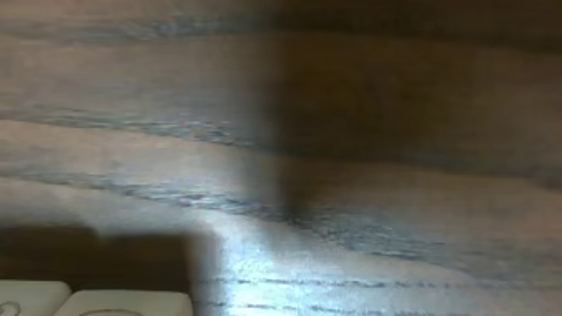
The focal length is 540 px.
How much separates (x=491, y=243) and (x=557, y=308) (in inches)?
0.81

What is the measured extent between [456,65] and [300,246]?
4.8 cm

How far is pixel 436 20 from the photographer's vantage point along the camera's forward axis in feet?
0.345

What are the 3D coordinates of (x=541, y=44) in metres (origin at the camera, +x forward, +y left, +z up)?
(0.105, -0.047, 0.020)

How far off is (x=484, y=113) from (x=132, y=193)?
0.074 meters

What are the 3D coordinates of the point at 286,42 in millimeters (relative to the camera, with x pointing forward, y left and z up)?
(108, -1, 22)

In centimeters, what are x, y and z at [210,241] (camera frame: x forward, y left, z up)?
(12.0, 1.6, -1.9)

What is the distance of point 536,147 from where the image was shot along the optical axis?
109mm

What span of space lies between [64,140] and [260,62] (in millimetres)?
47

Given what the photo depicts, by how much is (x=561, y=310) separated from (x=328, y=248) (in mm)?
50

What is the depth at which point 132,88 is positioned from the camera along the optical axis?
0.113m

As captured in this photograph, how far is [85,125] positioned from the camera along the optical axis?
115mm

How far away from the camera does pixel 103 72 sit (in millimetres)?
112

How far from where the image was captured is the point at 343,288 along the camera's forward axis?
0.120 m

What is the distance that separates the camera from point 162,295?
0.397 ft

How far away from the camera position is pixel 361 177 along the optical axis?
0.113 metres

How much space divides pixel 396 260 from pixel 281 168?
1.24 inches

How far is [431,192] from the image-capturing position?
113 millimetres
